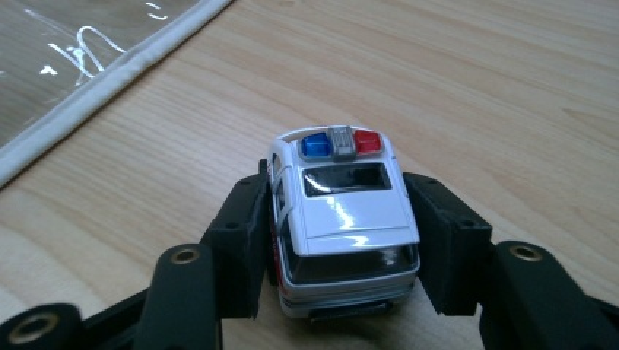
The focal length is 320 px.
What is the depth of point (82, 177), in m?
0.12
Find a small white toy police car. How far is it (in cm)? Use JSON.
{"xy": [345, 232], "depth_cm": 7.0}
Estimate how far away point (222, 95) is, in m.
0.14
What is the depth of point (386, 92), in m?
0.15
